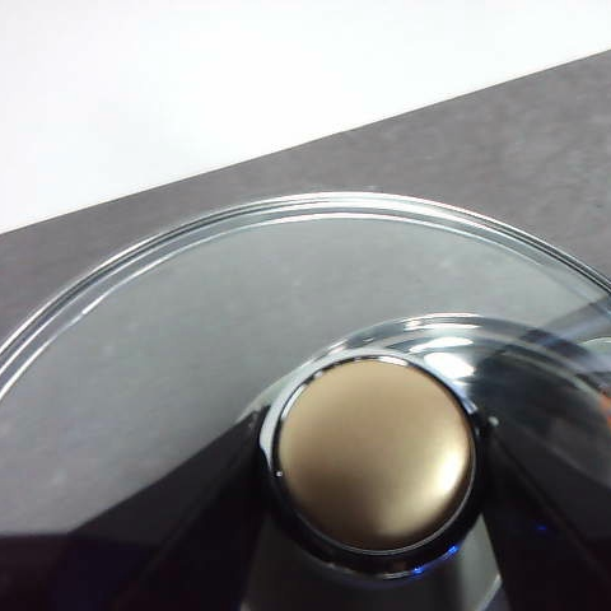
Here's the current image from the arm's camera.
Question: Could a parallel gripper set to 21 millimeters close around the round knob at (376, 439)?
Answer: no

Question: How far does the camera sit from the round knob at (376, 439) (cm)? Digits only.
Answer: 11

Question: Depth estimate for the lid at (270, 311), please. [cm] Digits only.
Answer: 18

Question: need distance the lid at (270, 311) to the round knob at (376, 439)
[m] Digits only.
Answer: 0.08

